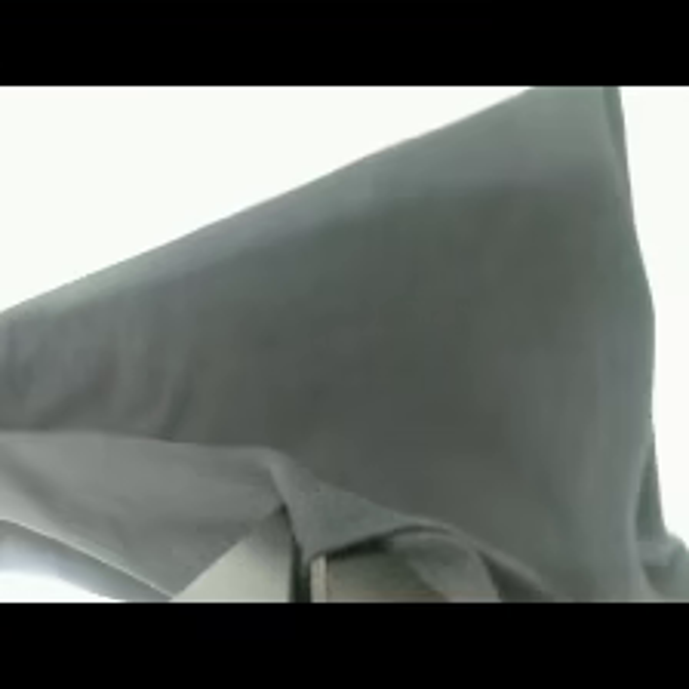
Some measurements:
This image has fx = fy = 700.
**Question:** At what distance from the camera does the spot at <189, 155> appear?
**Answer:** 294 mm

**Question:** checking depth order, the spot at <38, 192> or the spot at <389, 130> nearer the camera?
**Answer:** The spot at <389, 130>

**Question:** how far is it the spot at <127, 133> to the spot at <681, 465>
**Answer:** 259 mm

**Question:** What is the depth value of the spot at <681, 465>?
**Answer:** 193 mm

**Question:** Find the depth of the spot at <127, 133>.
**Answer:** 318 mm

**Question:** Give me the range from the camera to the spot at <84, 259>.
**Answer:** 359 mm

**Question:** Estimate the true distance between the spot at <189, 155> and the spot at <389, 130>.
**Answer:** 99 mm

